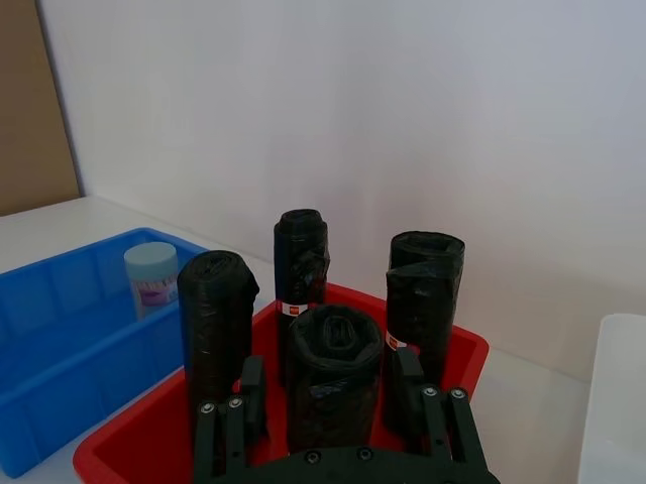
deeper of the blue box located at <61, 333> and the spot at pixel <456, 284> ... blue box located at <61, 333>
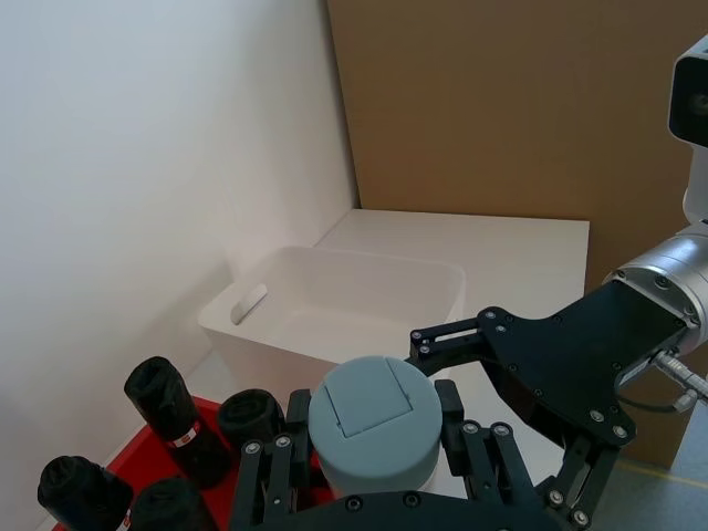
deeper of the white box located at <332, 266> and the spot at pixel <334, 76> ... spot at pixel <334, 76>
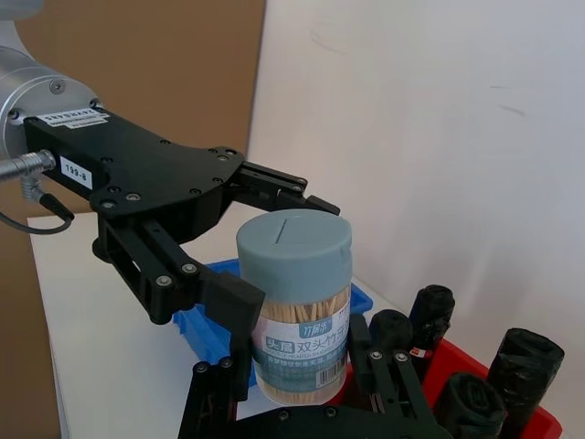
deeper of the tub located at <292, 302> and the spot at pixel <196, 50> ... spot at pixel <196, 50>
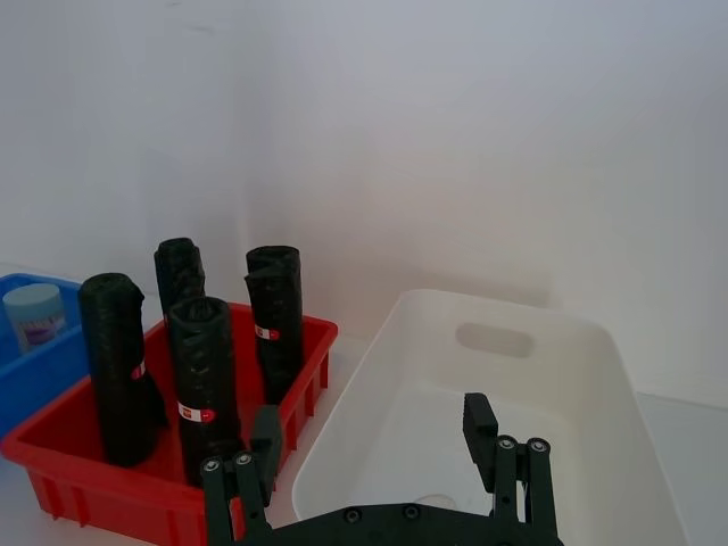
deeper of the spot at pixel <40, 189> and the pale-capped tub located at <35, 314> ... spot at pixel <40, 189>
